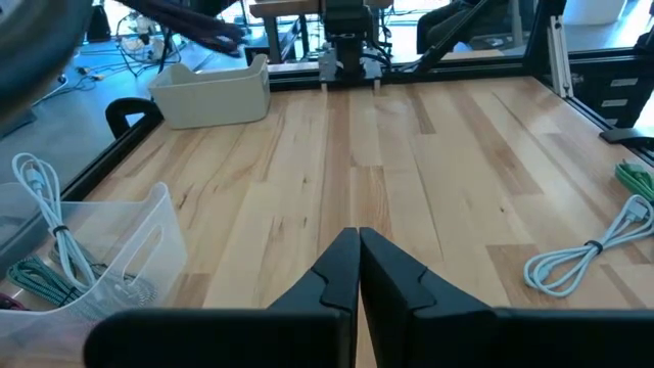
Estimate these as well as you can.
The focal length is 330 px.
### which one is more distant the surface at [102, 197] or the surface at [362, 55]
the surface at [362, 55]

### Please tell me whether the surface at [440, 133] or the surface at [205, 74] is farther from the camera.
the surface at [205, 74]

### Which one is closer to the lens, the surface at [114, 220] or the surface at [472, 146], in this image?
the surface at [114, 220]

